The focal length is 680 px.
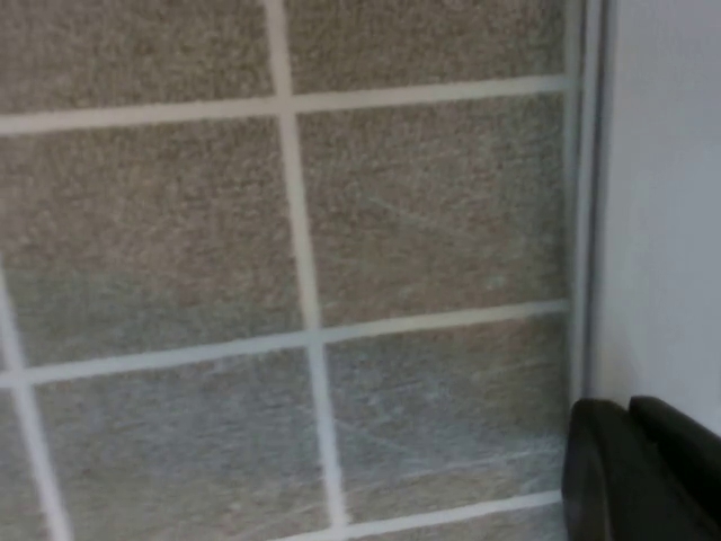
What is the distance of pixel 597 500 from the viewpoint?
96mm

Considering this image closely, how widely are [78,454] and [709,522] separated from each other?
0.340 feet

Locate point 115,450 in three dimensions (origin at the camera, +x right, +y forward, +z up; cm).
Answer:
(-4.5, 12.7, -3.2)

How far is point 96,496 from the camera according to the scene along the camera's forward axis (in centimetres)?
12.9

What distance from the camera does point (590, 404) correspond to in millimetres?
109

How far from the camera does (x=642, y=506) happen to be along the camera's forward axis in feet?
0.257

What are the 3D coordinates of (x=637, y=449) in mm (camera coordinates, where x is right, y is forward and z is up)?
(37, 92, -23)

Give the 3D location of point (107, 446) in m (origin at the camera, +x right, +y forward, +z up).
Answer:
(-0.046, 0.127, -0.031)

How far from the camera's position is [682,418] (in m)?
0.102

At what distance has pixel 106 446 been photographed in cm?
12.7

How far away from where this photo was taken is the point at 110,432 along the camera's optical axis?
0.126m

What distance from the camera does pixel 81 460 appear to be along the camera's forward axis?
12.7 centimetres

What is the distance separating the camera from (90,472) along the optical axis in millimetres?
128
